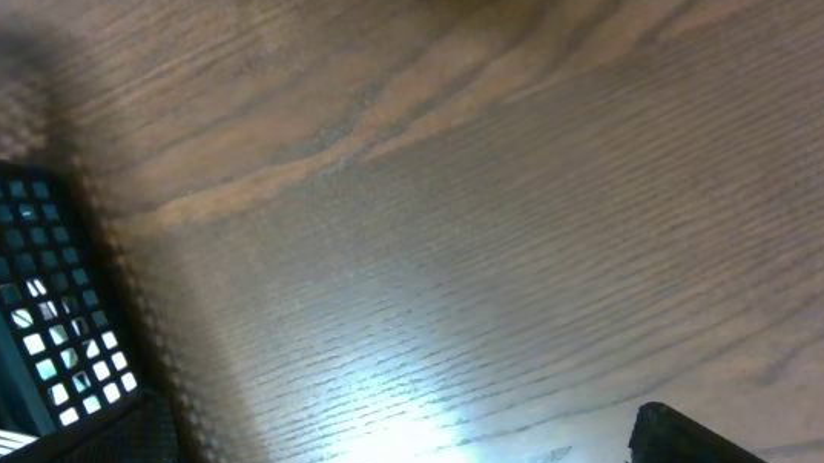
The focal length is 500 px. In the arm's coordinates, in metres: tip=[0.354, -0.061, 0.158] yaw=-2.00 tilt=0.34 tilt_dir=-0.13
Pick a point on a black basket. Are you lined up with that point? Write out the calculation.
Black basket: pixel (25, 353)
Going straight down, the gripper lands at: (432, 286)
Gap right in the image ≈ -0.165 m
Gap up in the image ≈ -0.018 m
Image right, in the arm's axes = (cos(yaw), sin(yaw)) = (cos(-2.00), sin(-2.00)) = (-0.416, -0.909)
Image up, in the arm's axes = (-sin(yaw), cos(yaw)) = (0.909, -0.416)
Move = gap right * image right + gap up * image up = -0.165 * (-0.416, -0.909) + (-0.018) * (0.909, -0.416) = (0.052, 0.157) m
Target = tip + move = (0.354, -0.061) + (0.052, 0.157) = (0.406, 0.096) m
Distance to move = sqrt(0.052^2 + 0.157^2) = 0.165 m
Lined up (within 0.02 m)? 0.165 >= 0.02, so no
